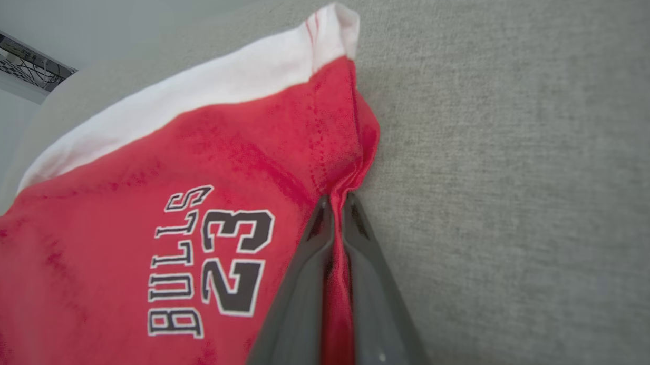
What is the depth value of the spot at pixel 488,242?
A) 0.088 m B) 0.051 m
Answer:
A) 0.088 m
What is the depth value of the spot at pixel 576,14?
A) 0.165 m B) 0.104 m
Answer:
B) 0.104 m
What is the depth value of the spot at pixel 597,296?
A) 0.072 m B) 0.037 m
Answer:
A) 0.072 m
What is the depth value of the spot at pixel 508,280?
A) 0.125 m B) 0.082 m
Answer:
B) 0.082 m
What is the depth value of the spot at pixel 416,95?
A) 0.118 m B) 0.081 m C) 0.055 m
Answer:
A) 0.118 m
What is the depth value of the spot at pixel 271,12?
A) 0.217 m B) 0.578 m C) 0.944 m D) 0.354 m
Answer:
A) 0.217 m
